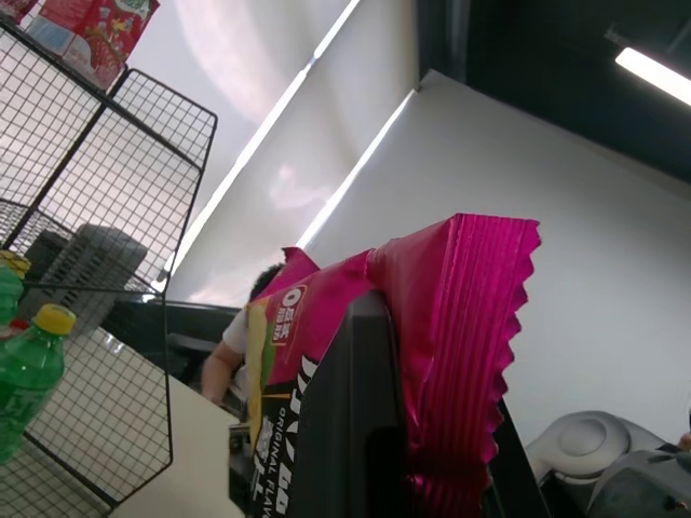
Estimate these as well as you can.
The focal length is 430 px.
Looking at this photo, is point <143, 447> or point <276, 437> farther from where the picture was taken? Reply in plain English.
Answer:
Point <143, 447>, it's more distant.
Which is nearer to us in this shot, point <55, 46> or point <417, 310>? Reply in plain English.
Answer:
Point <417, 310> is closer.
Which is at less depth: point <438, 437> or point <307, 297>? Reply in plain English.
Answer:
Point <438, 437> is closer to the camera.
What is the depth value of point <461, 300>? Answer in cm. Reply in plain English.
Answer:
The depth is 6.6 cm.
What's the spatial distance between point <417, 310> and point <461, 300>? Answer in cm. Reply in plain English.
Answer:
Roughly 0.8 cm.
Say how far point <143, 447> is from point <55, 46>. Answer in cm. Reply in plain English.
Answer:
Roughly 44.8 cm.
